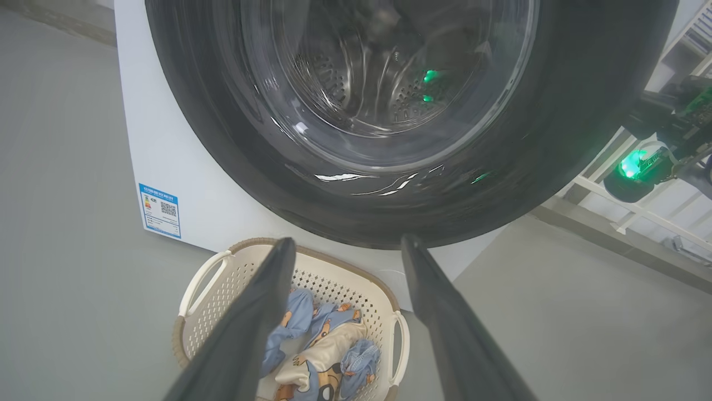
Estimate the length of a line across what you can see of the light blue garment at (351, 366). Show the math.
Real size ≈ 5.1 cm
Edges: (343, 358), (367, 380)
Size in pixels = √((367 − 343)² + (380 − 358)²) = 33 px
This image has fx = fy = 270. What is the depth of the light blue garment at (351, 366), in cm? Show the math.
Distance = focal length × real size / size in pixels = 270 × 5.1 / 33 = 41.7 cm
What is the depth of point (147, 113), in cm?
37.4
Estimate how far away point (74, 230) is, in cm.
48.7
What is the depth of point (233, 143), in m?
0.360
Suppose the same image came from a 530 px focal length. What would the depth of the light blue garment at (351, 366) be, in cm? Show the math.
Distance = focal length × real size / size in pixels = 530 × 5.1 / 33 = 81.9 cm
